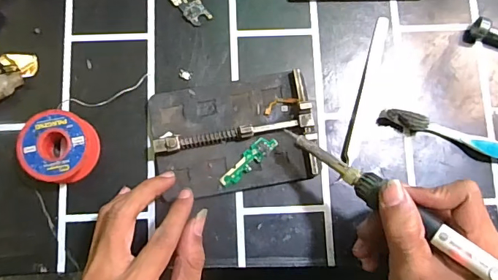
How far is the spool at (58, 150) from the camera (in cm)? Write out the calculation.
Edges: (15, 148), (101, 148)
Real size ~ 6.7 cm
Size in pixels = 101 - 15 = 86 px
Focal length ~ 430 px
Distance from the camera = focal length * real size / size in pixels = 430 * 6.7 / 86 = 33.5 cm
